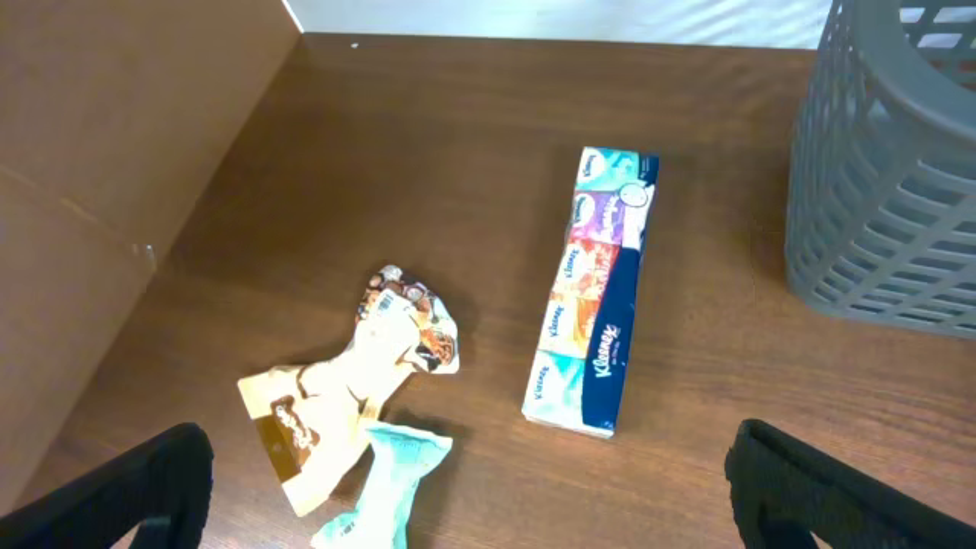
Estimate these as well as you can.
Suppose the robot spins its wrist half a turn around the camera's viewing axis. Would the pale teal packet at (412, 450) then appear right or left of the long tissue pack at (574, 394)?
Right
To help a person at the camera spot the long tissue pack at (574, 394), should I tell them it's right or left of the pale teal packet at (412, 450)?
Right
